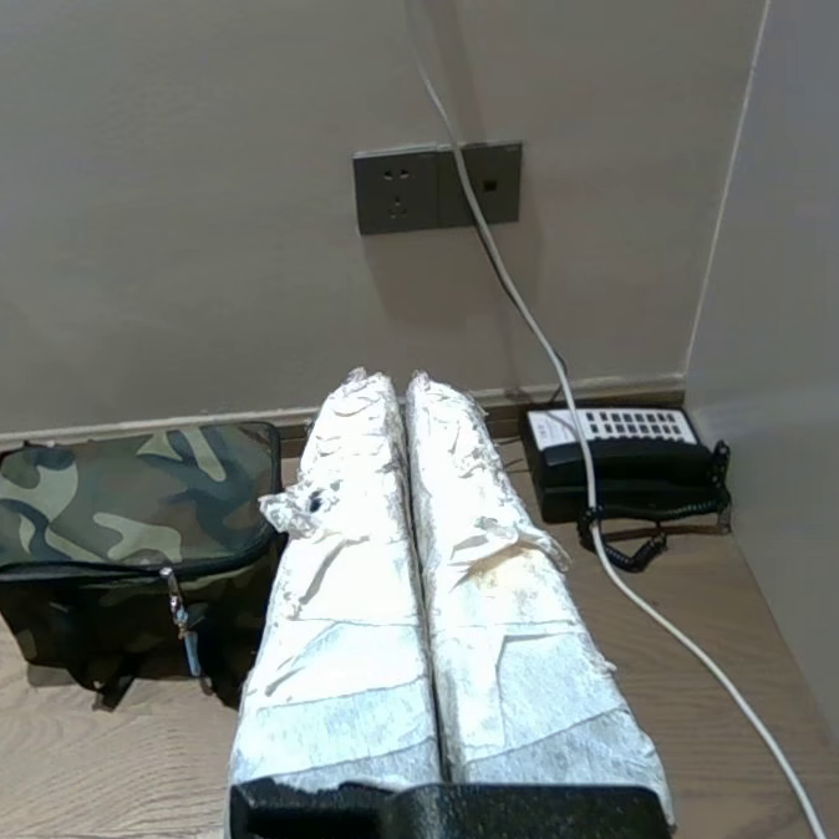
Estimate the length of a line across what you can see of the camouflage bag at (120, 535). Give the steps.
Real size ≈ 27.2 cm
Endpoints: (117, 438), (125, 689)
Size in pixels = √((125 − 117)² + (689 − 438)²) = 251 px
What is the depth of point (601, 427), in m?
0.997
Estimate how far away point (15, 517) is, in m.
0.822
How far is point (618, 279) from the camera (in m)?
0.930
